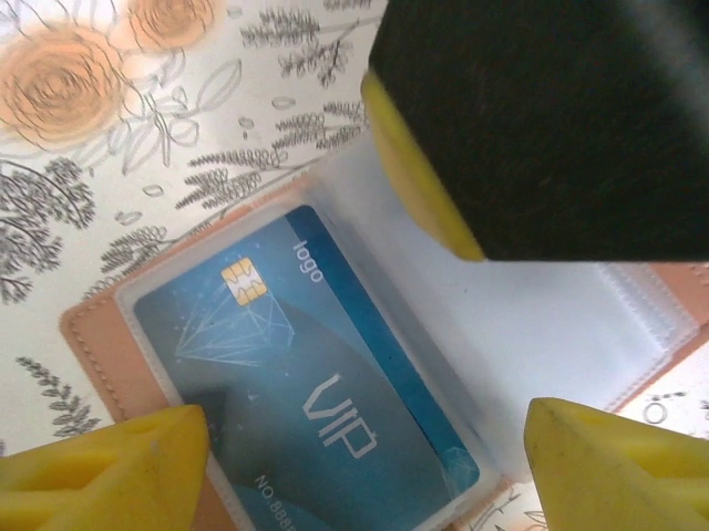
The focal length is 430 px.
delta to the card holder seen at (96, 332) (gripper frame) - left: 2.9 inches, then up: 0.2 inches, then forward: 1.1 inches
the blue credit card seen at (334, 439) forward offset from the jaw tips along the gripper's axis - 0.4 inches
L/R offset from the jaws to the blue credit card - left: 0.3 inches
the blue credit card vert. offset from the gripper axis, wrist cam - down: 0.6 inches
